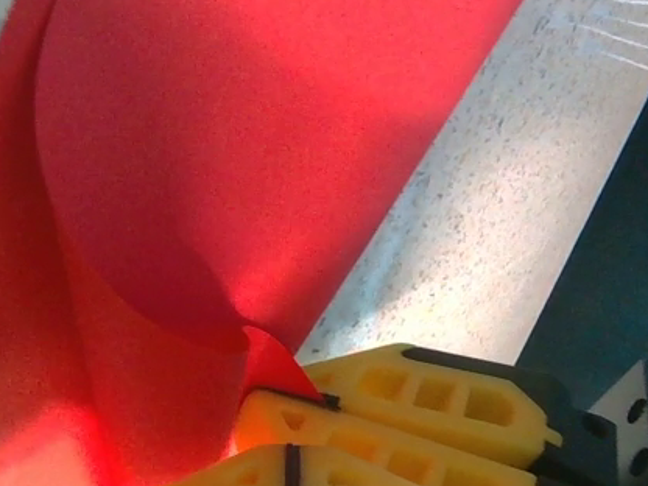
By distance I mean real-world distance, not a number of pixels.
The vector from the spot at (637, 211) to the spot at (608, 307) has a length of 10.4 centimetres.
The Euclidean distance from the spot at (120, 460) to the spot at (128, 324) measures 3.4 centimetres.
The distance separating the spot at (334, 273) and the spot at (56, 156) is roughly 8.6 centimetres.
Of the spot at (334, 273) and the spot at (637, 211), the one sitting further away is the spot at (637, 211).
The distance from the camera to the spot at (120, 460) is 10.6 centimetres.
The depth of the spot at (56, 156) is 6.8 centimetres.
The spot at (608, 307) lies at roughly 64.7 centimetres from the camera.
